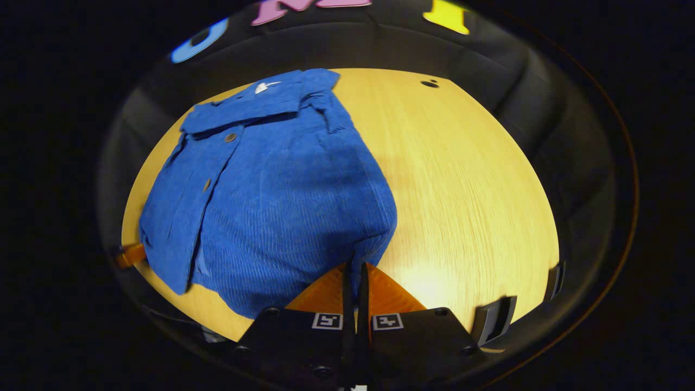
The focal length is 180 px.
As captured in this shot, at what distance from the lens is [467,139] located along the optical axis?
0.782 ft

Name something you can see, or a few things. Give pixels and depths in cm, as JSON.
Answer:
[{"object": "table", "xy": [467, 190], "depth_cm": 18.9}, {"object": "shirt", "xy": [282, 184], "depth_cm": 18.2}]

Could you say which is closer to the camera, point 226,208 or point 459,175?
point 226,208

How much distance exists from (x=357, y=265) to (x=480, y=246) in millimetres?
145

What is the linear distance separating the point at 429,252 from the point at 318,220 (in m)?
0.117

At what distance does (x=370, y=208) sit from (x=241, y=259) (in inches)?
5.49

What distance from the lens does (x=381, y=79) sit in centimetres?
37.2

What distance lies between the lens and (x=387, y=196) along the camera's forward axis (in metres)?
0.169

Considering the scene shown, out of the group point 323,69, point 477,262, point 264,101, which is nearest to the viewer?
point 477,262

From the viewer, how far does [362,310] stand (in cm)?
8.0

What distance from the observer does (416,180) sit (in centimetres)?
19.8

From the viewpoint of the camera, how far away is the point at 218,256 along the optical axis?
13.3 centimetres

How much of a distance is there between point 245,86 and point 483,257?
0.834m

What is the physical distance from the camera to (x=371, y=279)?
0.376ft

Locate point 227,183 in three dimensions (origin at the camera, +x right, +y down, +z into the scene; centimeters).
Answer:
(-15.6, -2.4, 18.1)

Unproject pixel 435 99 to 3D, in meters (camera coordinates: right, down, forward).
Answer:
(0.209, -0.276, 0.313)

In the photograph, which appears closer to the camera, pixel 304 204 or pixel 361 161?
pixel 304 204

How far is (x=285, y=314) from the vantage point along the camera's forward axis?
6.4cm
